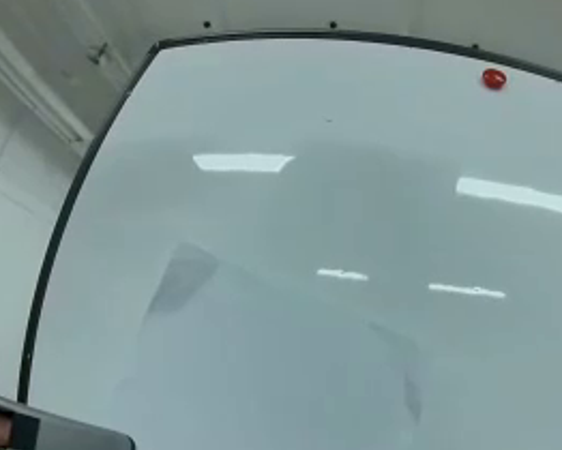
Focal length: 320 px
pixel column 183, row 183 further than 18 cm from cam
Return a boolean. true
I'd like to know the distance between pixel column 481, row 238 and pixel column 301, row 232. Tell me briefly. I'd say 16.1 cm.
I want to know how far pixel column 202, row 153 is from the camera. Tell me briefly. 37.9 cm or so.
the depth at pixel column 481, row 238? Tell me briefly. 25.1 cm, roughly.
